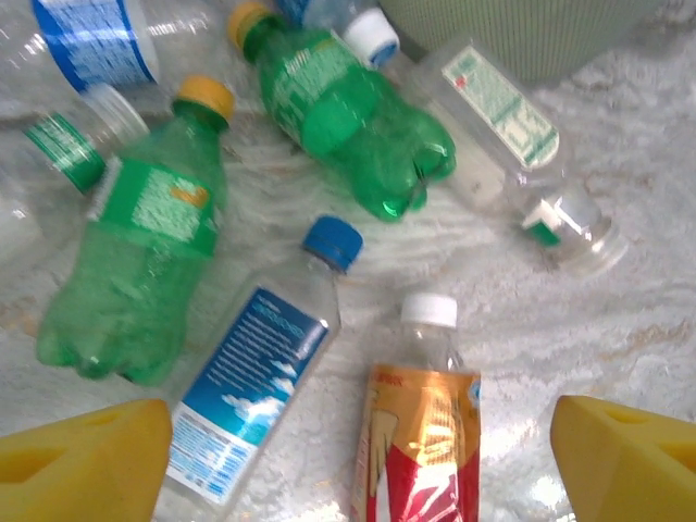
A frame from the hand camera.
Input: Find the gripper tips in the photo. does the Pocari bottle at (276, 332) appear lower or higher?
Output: higher
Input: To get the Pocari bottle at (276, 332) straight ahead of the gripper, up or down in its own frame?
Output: down
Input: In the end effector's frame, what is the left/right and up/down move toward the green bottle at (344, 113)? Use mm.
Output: left 8 mm; up 46 mm
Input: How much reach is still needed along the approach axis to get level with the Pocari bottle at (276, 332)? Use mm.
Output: 94 mm
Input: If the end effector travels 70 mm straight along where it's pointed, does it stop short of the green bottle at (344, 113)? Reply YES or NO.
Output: YES
